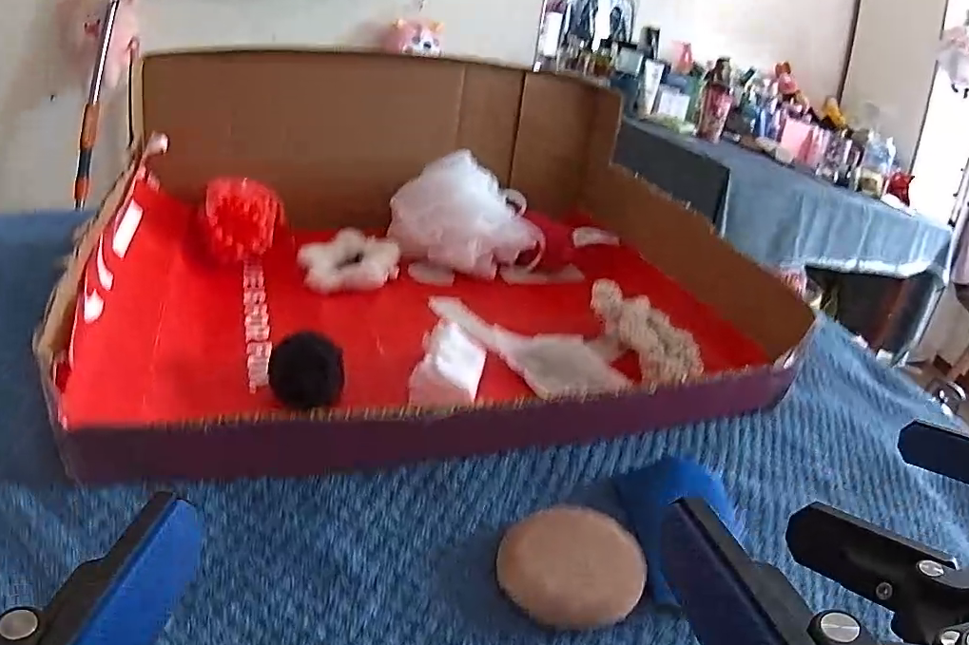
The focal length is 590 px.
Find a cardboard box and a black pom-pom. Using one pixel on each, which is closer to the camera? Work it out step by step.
Cardboard box: at (337, 131), depth: about 40.1 cm
Black pom-pom: at (305, 375), depth: about 23.9 cm
Comparison: 23.9 < 40.1
Closer: black pom-pom
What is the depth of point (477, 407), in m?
0.21
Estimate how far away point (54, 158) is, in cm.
118.5
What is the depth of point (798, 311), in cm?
27.4
